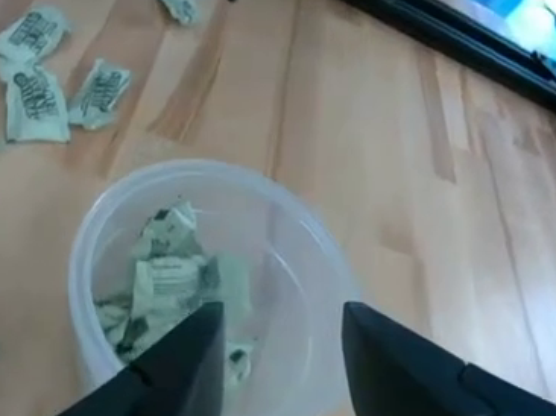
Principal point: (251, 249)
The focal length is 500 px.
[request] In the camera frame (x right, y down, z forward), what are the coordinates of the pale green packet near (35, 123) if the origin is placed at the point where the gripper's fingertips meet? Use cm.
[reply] (-12.7, -8.5, 16.2)
